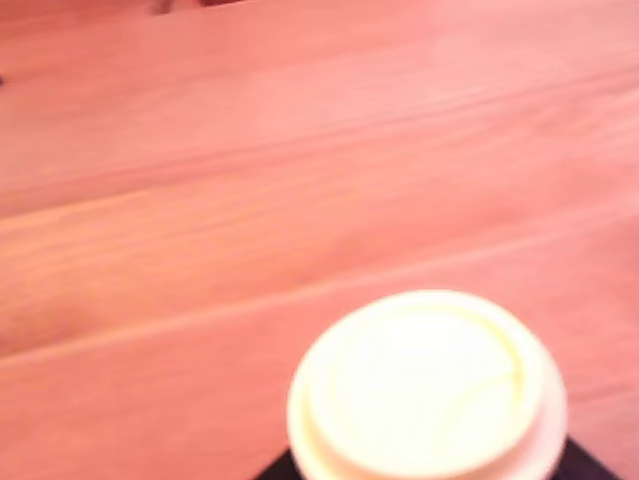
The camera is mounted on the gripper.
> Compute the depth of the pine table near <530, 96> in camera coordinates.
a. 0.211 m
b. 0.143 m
a
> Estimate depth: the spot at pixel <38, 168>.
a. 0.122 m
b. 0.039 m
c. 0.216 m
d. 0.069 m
c
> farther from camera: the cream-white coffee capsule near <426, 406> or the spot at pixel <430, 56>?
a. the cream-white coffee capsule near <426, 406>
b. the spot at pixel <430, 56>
b
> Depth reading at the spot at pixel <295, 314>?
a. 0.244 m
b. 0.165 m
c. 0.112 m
b
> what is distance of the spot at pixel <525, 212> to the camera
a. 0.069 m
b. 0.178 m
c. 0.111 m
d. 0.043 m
b
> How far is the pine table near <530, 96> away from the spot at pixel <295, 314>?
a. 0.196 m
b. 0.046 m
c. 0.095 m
c
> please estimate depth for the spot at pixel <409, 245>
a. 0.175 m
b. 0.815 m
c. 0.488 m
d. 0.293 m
a
